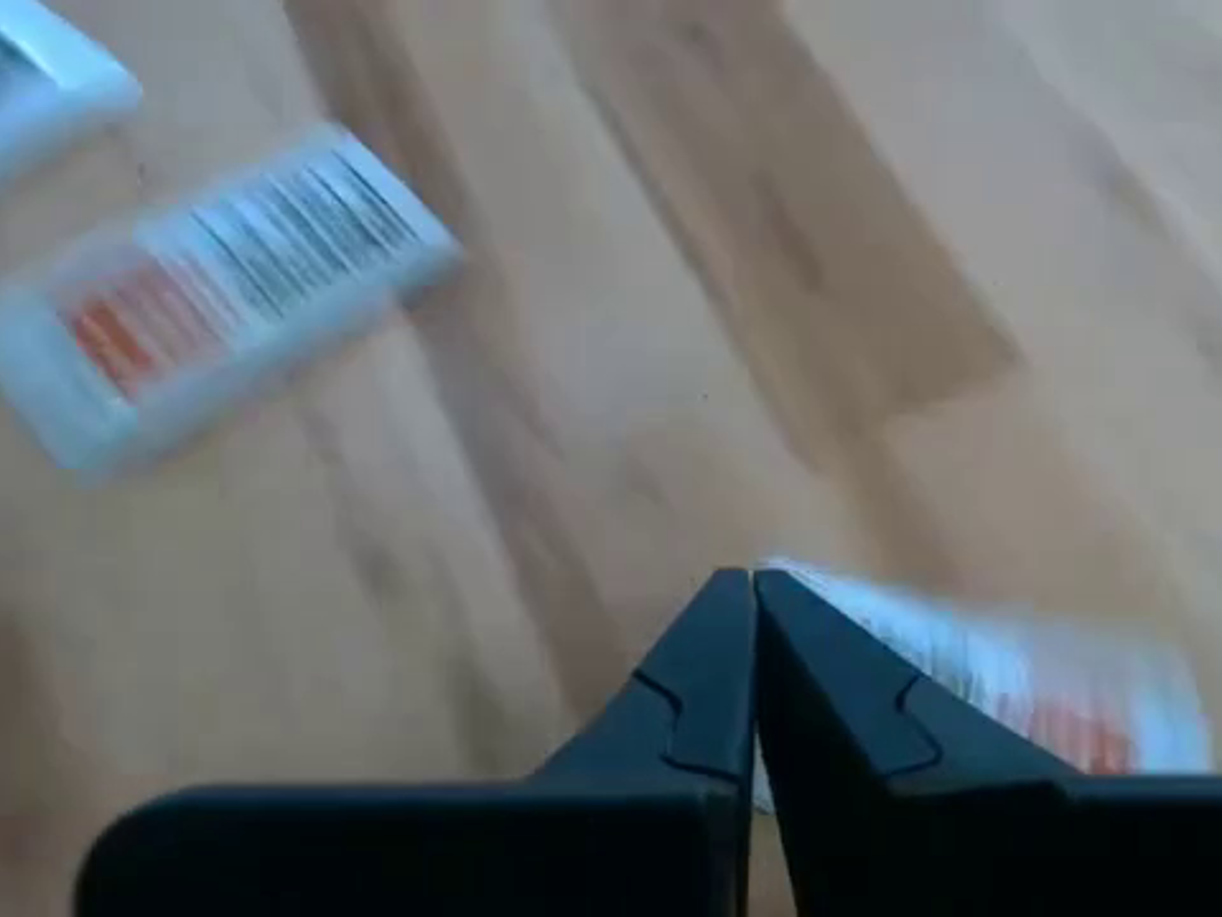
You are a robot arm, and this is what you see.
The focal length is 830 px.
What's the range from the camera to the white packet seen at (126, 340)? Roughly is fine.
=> Somewhere near 0.12 m.
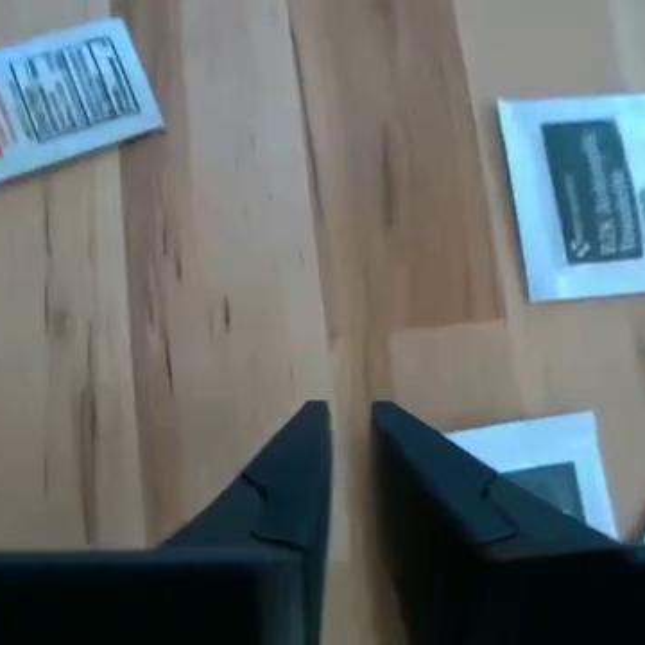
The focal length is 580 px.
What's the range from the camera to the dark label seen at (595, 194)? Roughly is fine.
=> Somewhere near 0.15 m.
